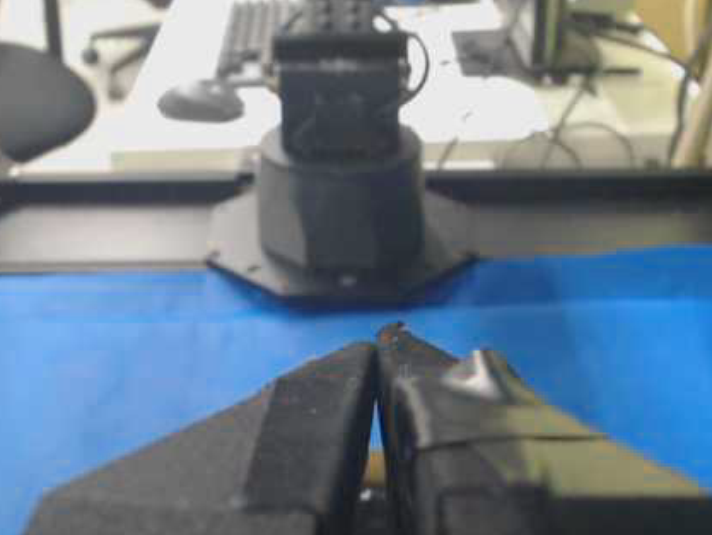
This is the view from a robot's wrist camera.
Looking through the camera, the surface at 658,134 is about 174.4cm away.
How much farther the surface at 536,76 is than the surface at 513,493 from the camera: 189.7cm.
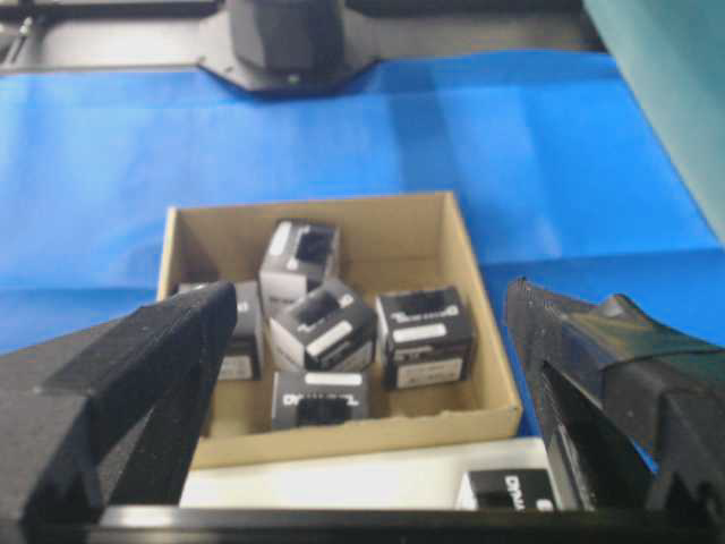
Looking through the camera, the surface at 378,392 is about 52.2cm away.
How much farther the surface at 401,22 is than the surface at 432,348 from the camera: 41.0cm.
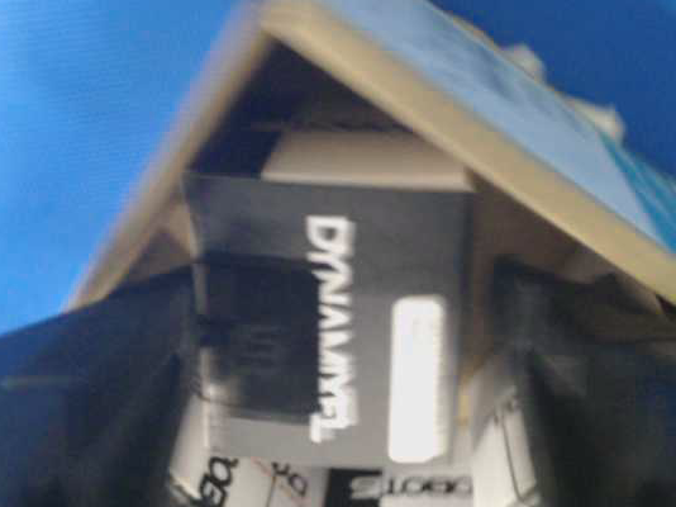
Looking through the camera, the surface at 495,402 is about 13.5cm away.
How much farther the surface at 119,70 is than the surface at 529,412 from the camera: 5.3cm.
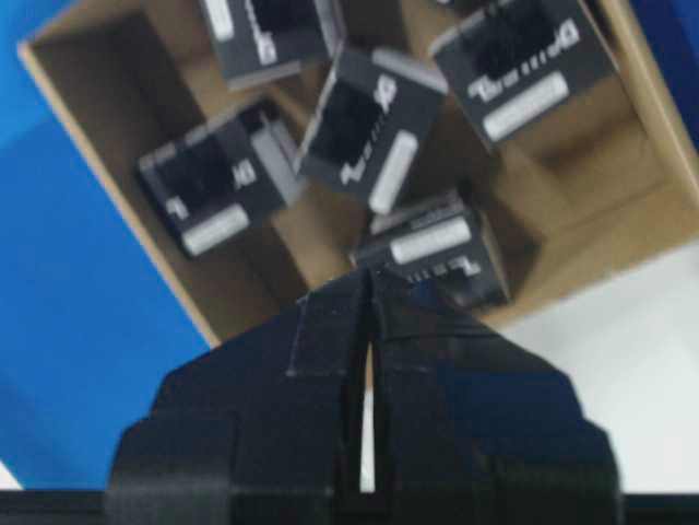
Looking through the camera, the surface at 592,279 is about 29.6cm away.
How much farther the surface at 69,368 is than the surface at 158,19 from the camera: 8.0cm.
